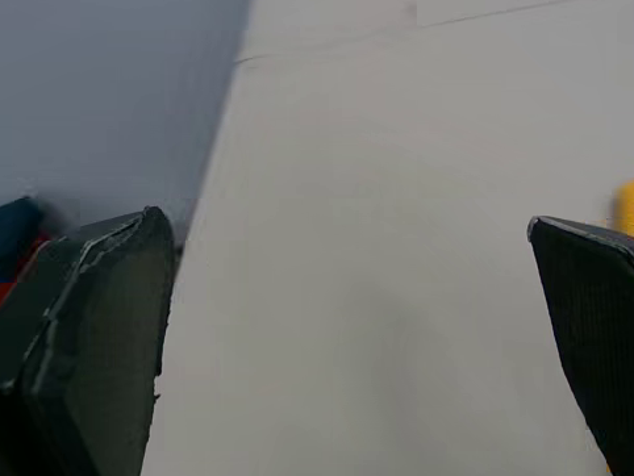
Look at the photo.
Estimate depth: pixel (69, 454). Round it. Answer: 6 cm
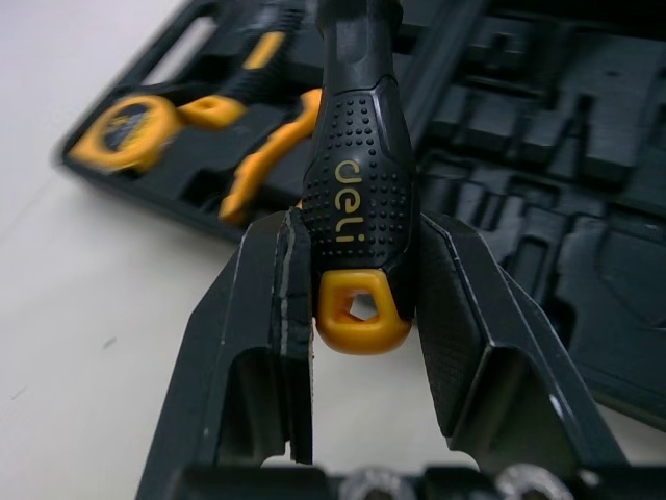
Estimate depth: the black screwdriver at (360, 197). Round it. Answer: 8 cm
